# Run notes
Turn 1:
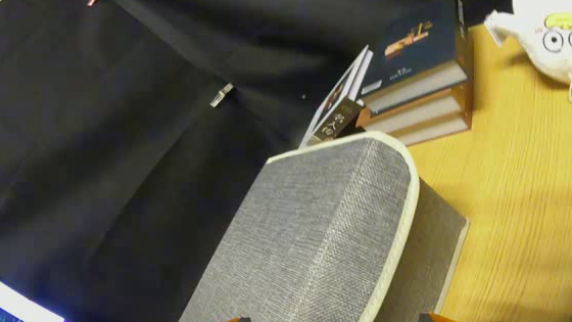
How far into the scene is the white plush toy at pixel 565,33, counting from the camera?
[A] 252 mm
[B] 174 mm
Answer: A
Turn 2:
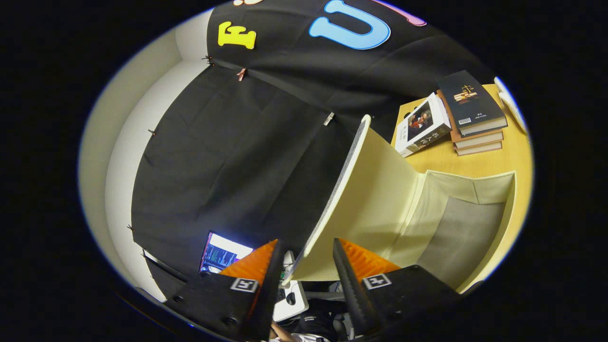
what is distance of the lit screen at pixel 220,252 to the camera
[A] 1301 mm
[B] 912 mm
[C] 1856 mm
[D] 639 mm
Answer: D
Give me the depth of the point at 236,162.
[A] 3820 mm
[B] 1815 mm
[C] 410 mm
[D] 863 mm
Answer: D
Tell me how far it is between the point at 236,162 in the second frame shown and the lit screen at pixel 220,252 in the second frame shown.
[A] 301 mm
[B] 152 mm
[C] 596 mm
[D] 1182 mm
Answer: C
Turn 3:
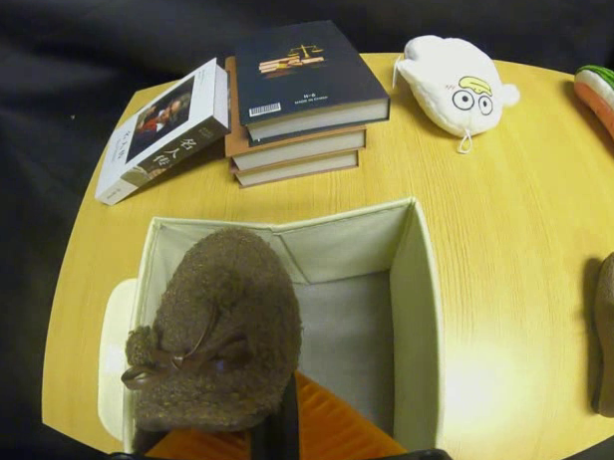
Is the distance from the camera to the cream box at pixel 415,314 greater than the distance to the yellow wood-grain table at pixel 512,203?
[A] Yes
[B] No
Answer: B
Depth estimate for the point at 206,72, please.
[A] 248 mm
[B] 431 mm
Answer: B
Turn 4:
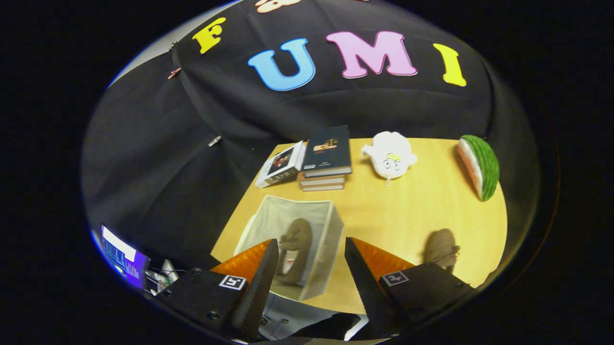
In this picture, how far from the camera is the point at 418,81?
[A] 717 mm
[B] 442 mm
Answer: B
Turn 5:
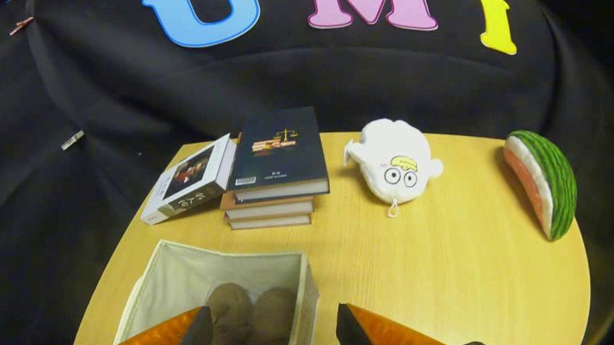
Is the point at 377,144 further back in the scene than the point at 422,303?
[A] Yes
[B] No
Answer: A
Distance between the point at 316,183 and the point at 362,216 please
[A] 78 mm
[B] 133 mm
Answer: B
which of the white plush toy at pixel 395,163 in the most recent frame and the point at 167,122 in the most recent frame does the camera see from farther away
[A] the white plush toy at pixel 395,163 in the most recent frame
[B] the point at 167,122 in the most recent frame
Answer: B
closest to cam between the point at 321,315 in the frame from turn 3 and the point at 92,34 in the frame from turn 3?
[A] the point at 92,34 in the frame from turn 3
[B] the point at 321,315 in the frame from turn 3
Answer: B
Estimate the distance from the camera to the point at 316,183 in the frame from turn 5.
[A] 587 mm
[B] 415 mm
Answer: B
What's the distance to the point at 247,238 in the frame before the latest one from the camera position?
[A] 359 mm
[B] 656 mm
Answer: A
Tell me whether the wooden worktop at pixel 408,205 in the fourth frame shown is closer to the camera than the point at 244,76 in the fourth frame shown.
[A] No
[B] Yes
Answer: B
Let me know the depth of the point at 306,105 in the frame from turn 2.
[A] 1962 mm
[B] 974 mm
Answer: B
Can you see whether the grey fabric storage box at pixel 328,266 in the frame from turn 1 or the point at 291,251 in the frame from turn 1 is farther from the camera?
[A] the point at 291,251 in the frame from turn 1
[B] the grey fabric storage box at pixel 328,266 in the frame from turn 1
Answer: A
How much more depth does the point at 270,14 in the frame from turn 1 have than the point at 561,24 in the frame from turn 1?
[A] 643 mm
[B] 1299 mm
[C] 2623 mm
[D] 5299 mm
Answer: A
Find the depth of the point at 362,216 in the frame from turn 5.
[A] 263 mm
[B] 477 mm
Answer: B
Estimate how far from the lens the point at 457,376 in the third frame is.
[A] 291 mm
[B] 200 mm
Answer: A
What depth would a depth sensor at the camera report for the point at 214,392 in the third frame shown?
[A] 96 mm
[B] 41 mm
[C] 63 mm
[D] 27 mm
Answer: A
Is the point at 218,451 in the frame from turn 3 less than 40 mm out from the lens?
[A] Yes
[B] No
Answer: B
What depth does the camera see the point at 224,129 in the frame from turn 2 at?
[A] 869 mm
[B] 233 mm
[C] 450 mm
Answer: A
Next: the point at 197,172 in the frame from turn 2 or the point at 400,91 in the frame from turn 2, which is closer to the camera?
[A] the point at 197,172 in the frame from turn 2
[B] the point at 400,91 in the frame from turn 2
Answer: B
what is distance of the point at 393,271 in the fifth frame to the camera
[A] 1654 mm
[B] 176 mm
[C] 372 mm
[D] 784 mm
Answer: C
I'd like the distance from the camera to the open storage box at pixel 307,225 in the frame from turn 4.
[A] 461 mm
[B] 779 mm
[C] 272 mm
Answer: A
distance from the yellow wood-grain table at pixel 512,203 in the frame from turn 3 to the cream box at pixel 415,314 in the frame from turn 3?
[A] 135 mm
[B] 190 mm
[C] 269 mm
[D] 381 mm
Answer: C
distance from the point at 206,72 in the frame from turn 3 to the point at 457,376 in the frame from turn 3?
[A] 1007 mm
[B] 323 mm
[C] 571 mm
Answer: C
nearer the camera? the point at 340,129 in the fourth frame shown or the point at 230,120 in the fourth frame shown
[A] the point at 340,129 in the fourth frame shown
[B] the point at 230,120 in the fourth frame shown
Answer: A
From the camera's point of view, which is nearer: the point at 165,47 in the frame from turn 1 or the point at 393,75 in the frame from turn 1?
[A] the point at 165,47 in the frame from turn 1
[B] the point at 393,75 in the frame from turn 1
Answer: B
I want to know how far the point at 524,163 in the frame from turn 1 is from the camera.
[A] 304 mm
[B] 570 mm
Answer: A
